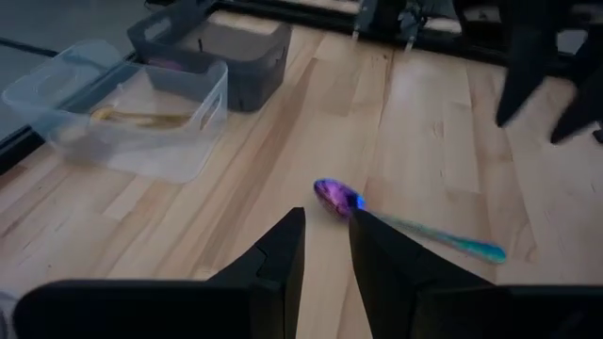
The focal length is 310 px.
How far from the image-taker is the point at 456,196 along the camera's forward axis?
359 mm

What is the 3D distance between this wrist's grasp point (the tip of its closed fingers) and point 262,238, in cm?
3.6

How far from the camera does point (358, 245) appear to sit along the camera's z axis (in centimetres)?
9.2

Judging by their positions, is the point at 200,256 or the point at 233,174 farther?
the point at 233,174

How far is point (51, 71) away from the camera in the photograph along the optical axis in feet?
1.139

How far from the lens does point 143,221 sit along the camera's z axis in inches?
11.99

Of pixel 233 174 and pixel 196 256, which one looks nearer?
pixel 196 256

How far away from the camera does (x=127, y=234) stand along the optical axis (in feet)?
0.964

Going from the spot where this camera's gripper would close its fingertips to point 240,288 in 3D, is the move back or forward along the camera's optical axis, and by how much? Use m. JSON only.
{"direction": "back", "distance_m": 0.074}

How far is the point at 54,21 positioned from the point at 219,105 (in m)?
2.912

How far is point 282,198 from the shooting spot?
33.8 centimetres

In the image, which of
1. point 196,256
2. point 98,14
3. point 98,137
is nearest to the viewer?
point 196,256

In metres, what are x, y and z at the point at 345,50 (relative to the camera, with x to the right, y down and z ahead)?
(0.080, -0.233, 0.580)

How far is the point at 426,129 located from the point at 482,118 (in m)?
0.108

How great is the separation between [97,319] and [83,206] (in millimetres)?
342

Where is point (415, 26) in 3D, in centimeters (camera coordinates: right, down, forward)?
(22.2, -29.0, 60.3)

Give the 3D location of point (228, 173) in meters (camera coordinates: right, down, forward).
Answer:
(-0.087, 0.001, 0.355)

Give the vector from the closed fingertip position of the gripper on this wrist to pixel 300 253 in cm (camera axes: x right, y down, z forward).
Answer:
(-1.1, 0.3, -2.5)

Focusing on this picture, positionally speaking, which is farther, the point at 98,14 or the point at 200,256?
the point at 98,14

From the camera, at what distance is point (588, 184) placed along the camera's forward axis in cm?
38.9

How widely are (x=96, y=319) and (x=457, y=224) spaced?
1.170ft

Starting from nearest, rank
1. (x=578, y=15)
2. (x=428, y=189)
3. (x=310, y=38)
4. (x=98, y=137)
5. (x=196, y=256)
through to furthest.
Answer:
(x=578, y=15) → (x=196, y=256) → (x=98, y=137) → (x=428, y=189) → (x=310, y=38)

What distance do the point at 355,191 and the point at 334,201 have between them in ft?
0.165

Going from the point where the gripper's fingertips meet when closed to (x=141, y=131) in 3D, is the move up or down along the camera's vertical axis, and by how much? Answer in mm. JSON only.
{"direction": "up", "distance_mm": 58}

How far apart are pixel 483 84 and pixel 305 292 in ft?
1.614

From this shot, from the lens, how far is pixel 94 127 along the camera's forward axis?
0.973ft

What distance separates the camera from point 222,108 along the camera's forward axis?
380 mm
